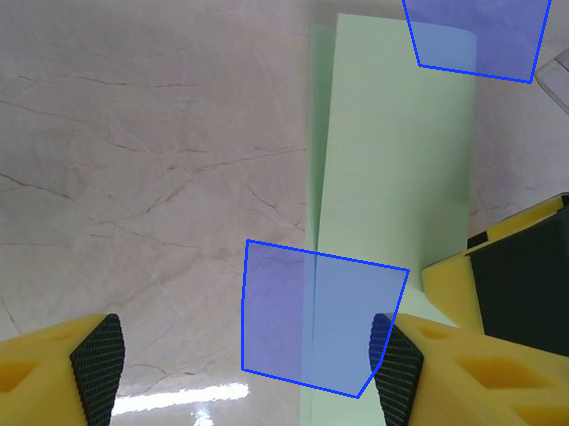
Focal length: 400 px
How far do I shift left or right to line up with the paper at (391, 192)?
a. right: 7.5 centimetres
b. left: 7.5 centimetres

a.

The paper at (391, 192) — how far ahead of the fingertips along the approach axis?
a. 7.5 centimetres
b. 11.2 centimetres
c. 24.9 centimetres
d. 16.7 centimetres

b.

